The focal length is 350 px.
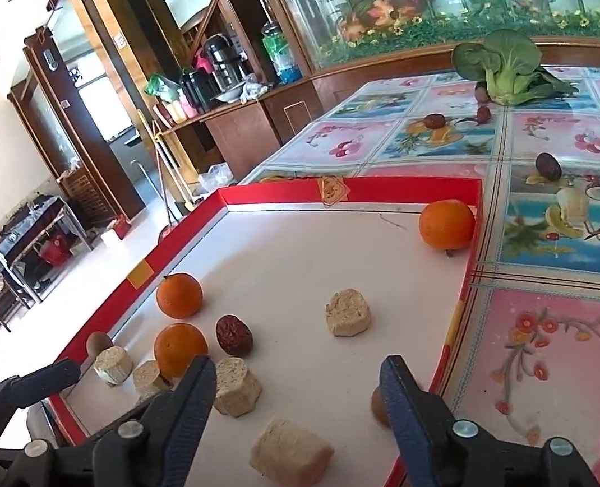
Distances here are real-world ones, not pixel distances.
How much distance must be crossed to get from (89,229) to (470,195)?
14.151 ft

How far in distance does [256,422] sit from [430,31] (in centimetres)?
139.8

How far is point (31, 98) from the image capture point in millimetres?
3250

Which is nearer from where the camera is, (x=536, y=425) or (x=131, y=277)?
(x=536, y=425)

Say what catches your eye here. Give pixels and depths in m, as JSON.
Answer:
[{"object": "cake block", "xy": [292, 453], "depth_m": 0.116}, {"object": "leafy green vegetable", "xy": [504, 66], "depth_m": 0.342}]

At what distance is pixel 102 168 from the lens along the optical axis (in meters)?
3.150

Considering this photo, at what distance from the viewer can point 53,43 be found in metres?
2.473

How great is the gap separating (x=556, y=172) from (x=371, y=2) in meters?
1.273

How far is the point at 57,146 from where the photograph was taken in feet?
11.785

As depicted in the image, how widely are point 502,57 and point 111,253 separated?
124.95 inches

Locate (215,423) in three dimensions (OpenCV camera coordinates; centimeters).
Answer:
(-4.4, 9.3, 15.8)

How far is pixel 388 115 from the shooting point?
47.2 centimetres

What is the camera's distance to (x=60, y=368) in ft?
0.562

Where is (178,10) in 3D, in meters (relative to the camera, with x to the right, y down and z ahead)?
(-1.591, -3.145, 3.646)

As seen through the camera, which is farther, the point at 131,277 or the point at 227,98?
the point at 227,98

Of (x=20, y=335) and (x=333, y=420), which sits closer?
(x=333, y=420)

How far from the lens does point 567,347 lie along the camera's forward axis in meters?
0.122

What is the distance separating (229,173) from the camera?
190.5 cm
